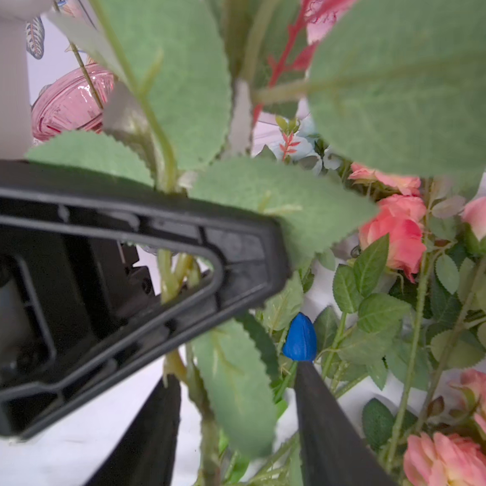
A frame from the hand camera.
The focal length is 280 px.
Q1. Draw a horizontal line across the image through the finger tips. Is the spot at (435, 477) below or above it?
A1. Below

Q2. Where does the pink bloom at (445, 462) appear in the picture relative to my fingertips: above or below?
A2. Below

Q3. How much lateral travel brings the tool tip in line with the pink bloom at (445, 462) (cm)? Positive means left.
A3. -14.1

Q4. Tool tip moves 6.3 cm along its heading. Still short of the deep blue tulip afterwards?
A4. Yes

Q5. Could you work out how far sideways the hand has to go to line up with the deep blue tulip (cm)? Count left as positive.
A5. -6.0

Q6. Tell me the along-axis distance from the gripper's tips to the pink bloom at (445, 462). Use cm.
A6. 4.3

